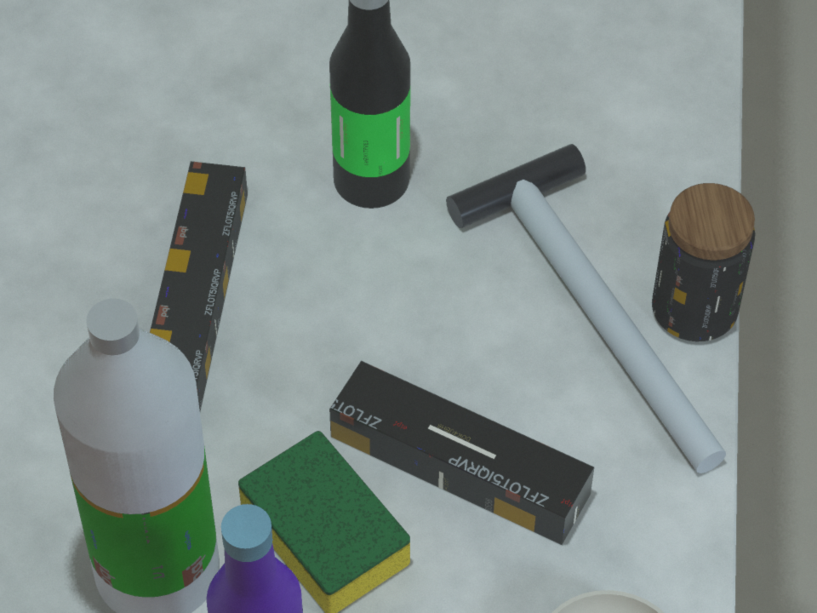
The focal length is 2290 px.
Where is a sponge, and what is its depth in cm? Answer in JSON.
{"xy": [327, 523], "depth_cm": 158.7}
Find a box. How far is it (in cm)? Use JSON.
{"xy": [201, 263], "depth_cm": 171.3}
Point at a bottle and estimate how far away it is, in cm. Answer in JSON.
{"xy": [138, 465], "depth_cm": 140.9}
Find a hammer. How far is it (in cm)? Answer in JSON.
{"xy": [588, 289], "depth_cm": 171.6}
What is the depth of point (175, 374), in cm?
140.1
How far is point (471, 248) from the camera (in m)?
1.767
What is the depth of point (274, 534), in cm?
159.4
